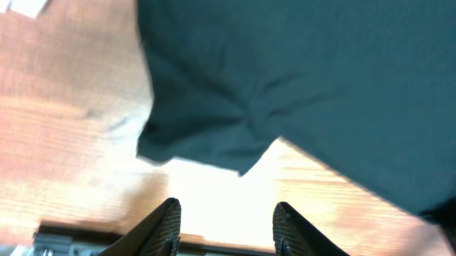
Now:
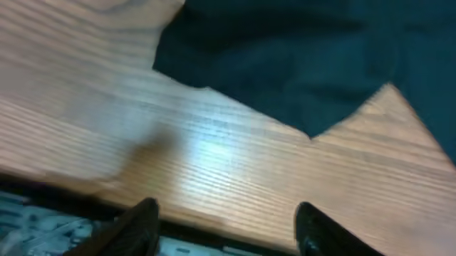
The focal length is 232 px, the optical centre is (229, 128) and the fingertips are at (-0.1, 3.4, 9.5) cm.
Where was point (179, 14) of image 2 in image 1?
[146, 128]
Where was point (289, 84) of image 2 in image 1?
[214, 151]
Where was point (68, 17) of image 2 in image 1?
[88, 137]
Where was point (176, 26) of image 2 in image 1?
[145, 133]
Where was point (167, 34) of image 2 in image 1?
[141, 138]
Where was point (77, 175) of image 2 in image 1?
[99, 220]
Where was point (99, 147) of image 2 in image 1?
[111, 201]
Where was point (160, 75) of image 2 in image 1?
[142, 158]
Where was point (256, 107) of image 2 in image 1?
[203, 161]
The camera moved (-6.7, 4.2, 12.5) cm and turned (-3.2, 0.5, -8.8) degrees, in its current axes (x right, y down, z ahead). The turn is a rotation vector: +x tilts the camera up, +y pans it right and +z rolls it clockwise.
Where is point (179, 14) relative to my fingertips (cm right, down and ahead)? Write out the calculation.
Same point in image 1: (146, 128)
Lens distortion: small
With the camera's turn undone = (146, 128) rotated by (3.2, -0.5, 8.8) degrees = (145, 102)
Shift in y = 102 - 14 = 88 px
Pixels from centre = 102 - 128 = -26 px
Depth = (focal length · move down - pixels from centre · move ahead) / shift = (232 · 4.2 - (-26) · 12.5) / 88 = (974.4 - (-325)) / 88 = 1299.4 / 88 = 14.8 cm
Right of the camera = (x - centre x) · depth / focal length = (179 - 229) · 14.8 / 232 = -3.2 cm
Down from the camera = (y - centre y) · depth / focal length = (14 - 128) · 14.8 / 232 = -7.3 cm
Offset = (right, down, depth) - fingertips = (-3.2, -7.3, 14.8) - (-0.1, 3.4, 9.5) = (-3.1, -10.7, 5.3) cm
Would the fingertips close on that exact spot? no
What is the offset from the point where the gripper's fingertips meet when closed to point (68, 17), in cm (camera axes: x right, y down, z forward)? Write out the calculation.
Same point in image 1: (88, 137)
Lens distortion: small
With the camera's turn undone = (88, 137) rotated by (3.2, -0.5, 8.8) degrees = (86, 102)
Shift in y = 102 - 17 = 85 px
Pixels from centre = 102 - 128 = -26 px
Depth = (focal length · move down - pixels from centre · move ahead) / shift = (232 · 4.2 - (-26) · 12.5) / 85 = (974.4 - (-325)) / 85 = 1299.4 / 85 = 15.3 cm
Right of the camera ≈ -10.8 cm
Down from the camera ≈ -7.5 cm
Offset = (right, down, depth) - fingertips = (-10.8, -7.5, 15.3) - (-0.1, 3.4, 9.5) = (-10.7, -10.9, 5.8) cm
Would the fingertips close on that exact spot? no
